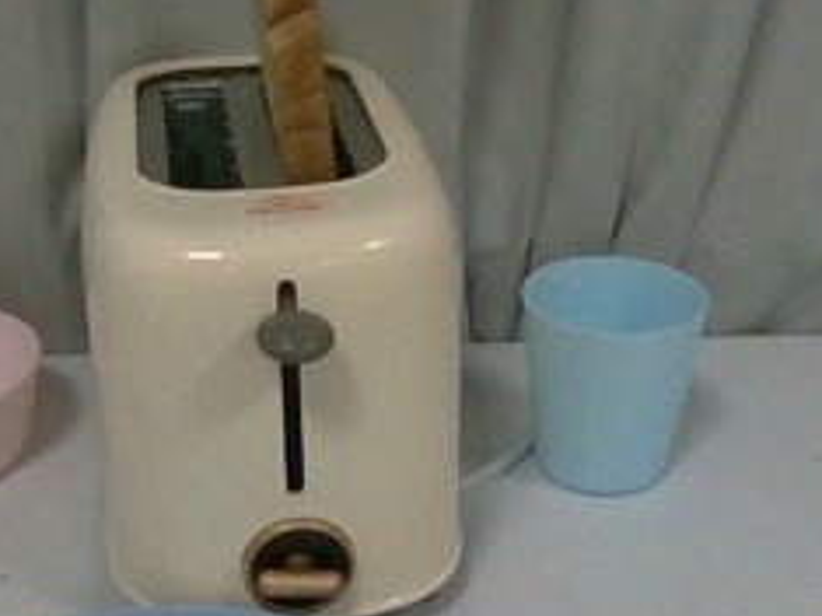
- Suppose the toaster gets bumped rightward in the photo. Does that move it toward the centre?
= yes
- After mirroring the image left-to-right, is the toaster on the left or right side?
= right
